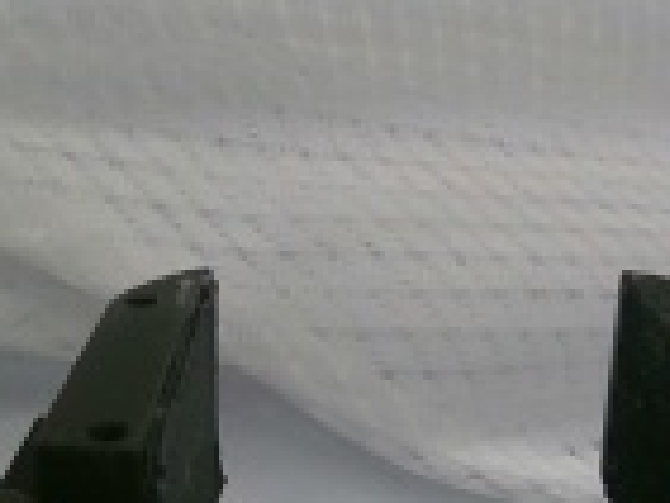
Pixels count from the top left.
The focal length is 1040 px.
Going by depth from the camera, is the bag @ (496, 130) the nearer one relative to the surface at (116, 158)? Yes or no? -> no
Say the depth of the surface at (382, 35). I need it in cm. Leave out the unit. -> 19.7
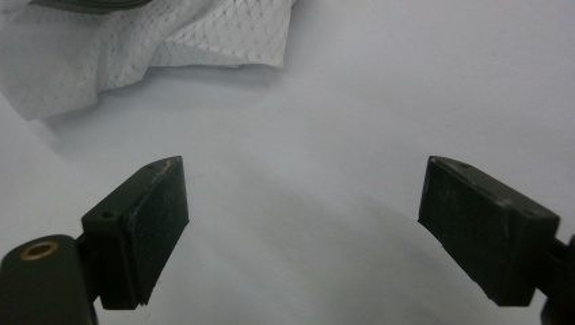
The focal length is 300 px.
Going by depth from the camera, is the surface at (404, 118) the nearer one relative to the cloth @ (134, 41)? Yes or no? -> yes
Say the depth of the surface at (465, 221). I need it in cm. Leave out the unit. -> 7.6
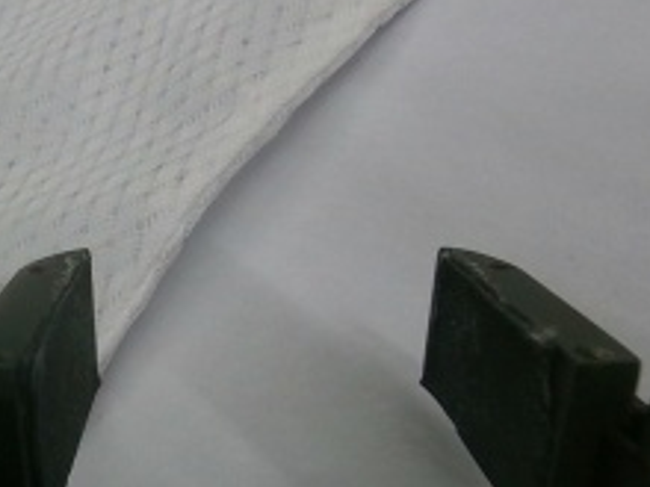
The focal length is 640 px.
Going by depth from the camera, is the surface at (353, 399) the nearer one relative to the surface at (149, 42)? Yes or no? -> yes
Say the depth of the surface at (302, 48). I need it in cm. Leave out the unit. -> 17.0
